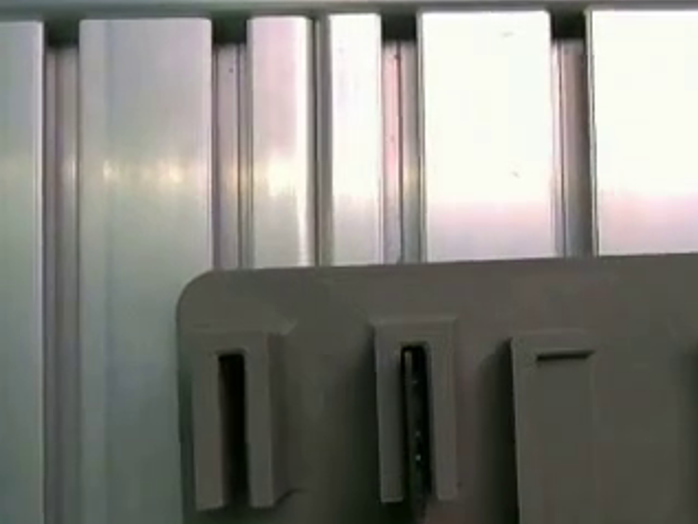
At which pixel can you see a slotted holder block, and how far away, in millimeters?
(386,415), 169 millimeters

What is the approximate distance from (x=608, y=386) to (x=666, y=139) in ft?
0.196

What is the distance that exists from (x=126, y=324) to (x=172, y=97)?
5.3cm

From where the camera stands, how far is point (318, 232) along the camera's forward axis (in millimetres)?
205

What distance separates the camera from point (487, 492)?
188mm

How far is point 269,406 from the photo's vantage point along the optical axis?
6.71 inches

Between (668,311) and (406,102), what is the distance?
77 mm

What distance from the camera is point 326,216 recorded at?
0.204 m

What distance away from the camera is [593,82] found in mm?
205

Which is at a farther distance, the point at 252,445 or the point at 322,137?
the point at 322,137

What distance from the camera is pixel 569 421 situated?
181mm

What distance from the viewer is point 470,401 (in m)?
0.190

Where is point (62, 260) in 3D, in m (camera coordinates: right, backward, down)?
(-0.065, -0.204, 0.000)

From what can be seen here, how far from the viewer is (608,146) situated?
0.203 meters

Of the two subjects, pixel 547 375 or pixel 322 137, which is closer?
pixel 547 375

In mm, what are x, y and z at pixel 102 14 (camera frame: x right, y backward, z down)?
(-57, -211, -57)

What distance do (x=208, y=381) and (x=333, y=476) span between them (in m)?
0.039
